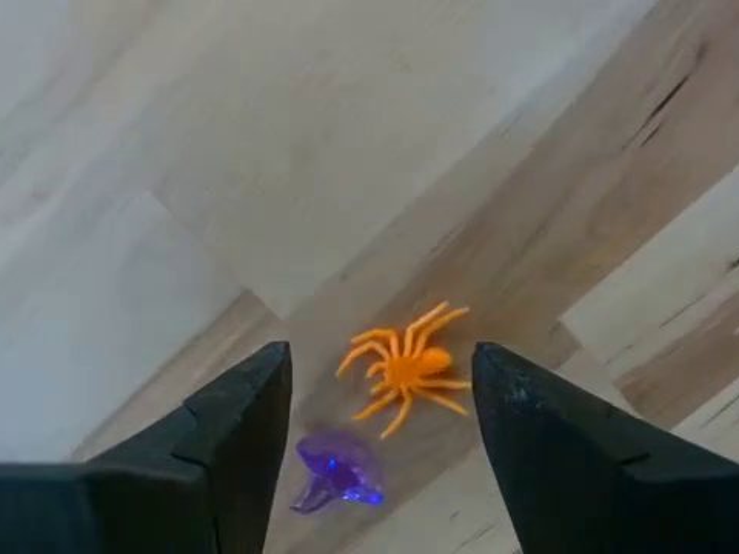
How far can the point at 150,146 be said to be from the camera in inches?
4.05

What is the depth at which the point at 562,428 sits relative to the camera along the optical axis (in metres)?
0.072

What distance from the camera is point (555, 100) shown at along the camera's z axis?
0.108 m

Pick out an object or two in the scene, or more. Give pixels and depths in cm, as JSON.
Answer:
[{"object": "orange spider", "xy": [408, 365], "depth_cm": 11.5}, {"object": "small purple trinket", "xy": [337, 471], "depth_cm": 12.1}]

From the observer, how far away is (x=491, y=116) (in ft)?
0.352

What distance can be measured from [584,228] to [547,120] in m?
0.025

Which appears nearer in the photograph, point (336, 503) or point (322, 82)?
point (322, 82)

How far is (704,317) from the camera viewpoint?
122 millimetres

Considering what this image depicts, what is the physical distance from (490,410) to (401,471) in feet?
0.130

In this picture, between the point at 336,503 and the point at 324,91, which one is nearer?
the point at 324,91

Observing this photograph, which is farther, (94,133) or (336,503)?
(336,503)

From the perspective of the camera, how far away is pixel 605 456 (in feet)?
0.208

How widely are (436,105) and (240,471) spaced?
80mm

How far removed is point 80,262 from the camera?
0.107 metres

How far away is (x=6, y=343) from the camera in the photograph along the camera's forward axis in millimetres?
109

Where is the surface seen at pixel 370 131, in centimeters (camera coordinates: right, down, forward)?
(0.0, -3.1, 10.6)

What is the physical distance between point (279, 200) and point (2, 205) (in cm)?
6.0

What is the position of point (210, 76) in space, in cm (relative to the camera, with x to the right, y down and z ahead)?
(-3.3, -4.1, 10.1)
